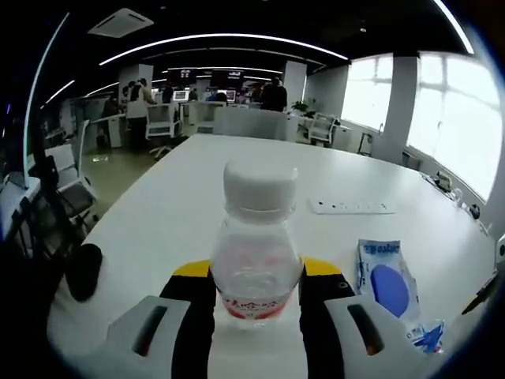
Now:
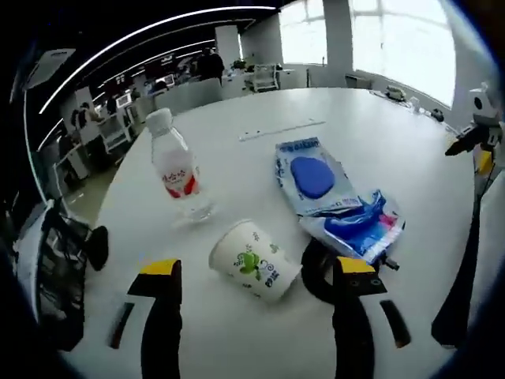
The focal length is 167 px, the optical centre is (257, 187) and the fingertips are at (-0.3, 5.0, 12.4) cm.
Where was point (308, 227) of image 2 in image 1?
out of view
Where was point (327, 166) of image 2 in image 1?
[405, 284]
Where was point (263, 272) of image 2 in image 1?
out of view
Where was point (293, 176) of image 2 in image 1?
[373, 291]
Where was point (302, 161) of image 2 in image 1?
[383, 271]
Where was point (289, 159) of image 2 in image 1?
[370, 265]
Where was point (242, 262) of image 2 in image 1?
out of view
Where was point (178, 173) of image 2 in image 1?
[265, 303]
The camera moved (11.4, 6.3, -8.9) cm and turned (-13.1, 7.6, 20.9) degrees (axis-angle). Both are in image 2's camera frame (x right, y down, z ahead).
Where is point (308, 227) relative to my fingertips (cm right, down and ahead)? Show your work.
Match in image 1: out of view, so can't triangulate
Estimated depth ~ 17.6 cm
Right of the camera ~ 5.6 cm
Down from the camera ~ 4.4 cm
Offset = (right, down, depth) - fingertips = (5.6, 4.4, 17.6) - (-0.3, 5.0, 12.4) = (5.9, -0.6, 5.2) cm
Would the fingertips close on that exact spot? no
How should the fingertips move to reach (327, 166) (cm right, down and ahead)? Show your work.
Match in image 1: (405, 284)
Lens distortion: too large to triangulate
Estimated depth ~ 30.2 cm
Right of the camera ~ 13.6 cm
Down from the camera ~ -4.0 cm
Offset = (right, down, depth) - fingertips = (13.6, -4.0, 30.2) - (-0.3, 5.0, 12.4) = (13.9, -9.0, 17.8) cm
Would the fingertips close on that exact spot? no
